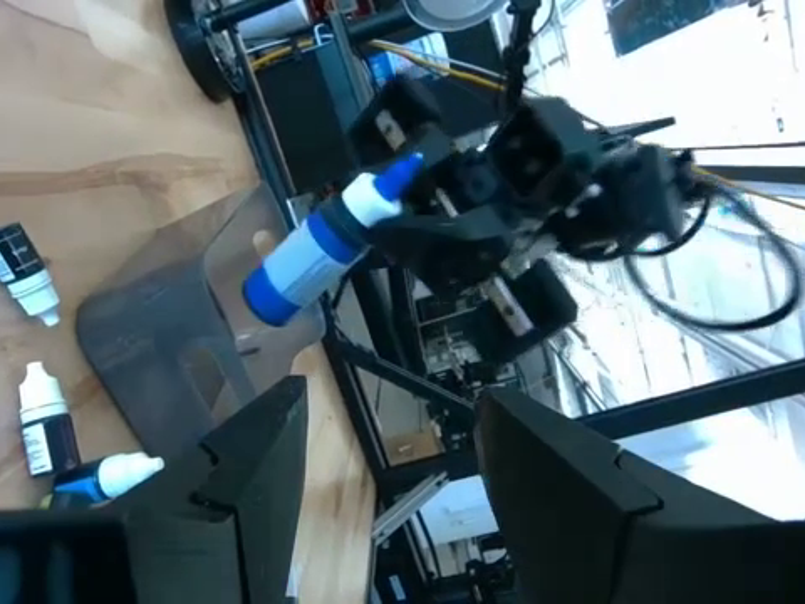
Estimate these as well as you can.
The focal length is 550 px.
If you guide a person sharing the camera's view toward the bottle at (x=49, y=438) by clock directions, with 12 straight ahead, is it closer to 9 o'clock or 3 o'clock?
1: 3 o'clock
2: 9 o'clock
2
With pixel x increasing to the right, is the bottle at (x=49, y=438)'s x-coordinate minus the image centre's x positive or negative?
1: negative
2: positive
1
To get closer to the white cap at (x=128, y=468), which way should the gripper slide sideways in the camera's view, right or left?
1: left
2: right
1
